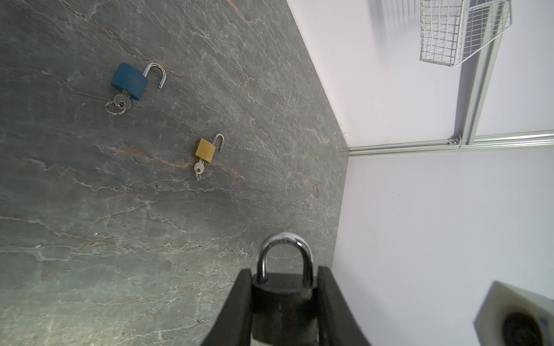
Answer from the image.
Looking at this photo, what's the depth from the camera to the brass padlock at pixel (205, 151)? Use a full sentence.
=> Relative to the camera, the brass padlock at pixel (205, 151) sits at a depth of 10.5 inches.
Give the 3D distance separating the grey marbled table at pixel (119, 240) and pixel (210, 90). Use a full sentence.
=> The distance separating the grey marbled table at pixel (119, 240) and pixel (210, 90) is roughly 8.1 inches.
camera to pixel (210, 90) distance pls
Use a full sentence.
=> Seen from the camera, pixel (210, 90) lies at a depth of 11.2 inches.
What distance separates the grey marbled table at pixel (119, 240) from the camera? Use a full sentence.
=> The range from the camera to the grey marbled table at pixel (119, 240) is 7.7 inches.
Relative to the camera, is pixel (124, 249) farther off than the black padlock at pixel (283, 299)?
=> Yep
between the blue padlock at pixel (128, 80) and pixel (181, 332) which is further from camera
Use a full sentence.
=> Checking the blue padlock at pixel (128, 80) against pixel (181, 332), the farther from the camera turns out to be pixel (181, 332).
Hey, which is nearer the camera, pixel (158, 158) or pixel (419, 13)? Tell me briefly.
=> Depth-wise, of pixel (158, 158) and pixel (419, 13), the nearer is pixel (158, 158).
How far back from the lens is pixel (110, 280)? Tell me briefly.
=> In camera coordinates, pixel (110, 280) has a depth of 7.5 inches.
